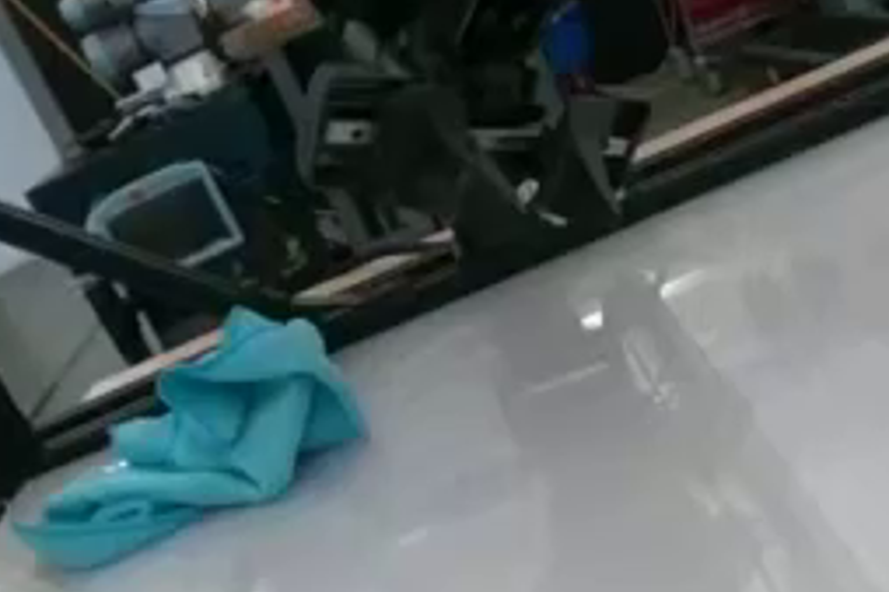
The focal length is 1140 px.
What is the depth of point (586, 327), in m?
0.61
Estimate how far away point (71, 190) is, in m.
2.66
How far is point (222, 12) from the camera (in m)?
2.84
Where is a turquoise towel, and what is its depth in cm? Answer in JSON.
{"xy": [264, 411], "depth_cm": 56.9}
